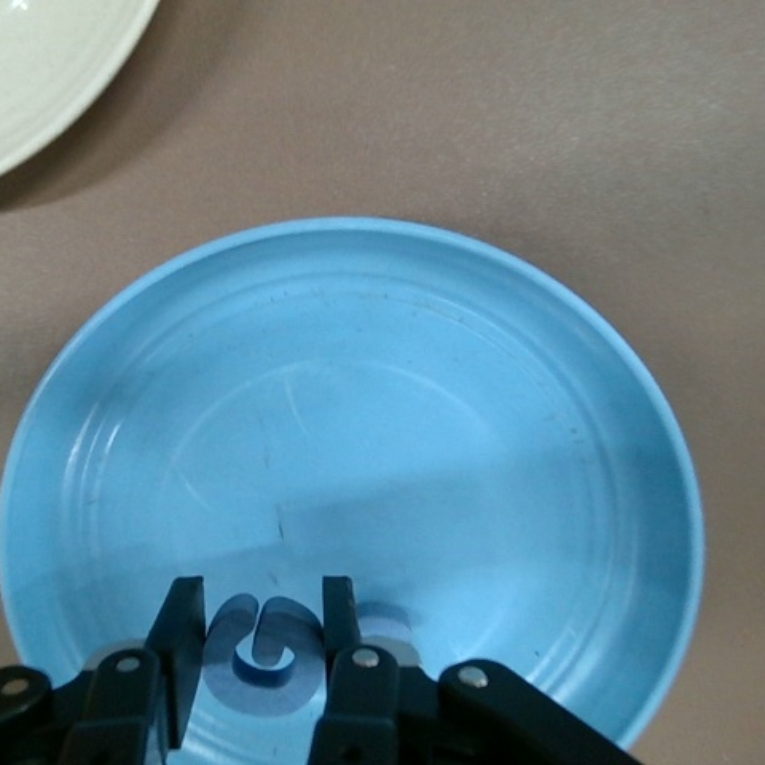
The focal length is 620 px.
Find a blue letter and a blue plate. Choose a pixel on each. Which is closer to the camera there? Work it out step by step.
Blue letter: pixel (266, 638), depth ≈ 14.4 cm
Blue plate: pixel (458, 399), depth ≈ 18.3 cm
Depths: 14.4 < 18.3
Closer to the camera: blue letter
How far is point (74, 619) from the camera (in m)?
0.190
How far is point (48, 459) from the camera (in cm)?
17.7
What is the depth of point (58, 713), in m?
0.109
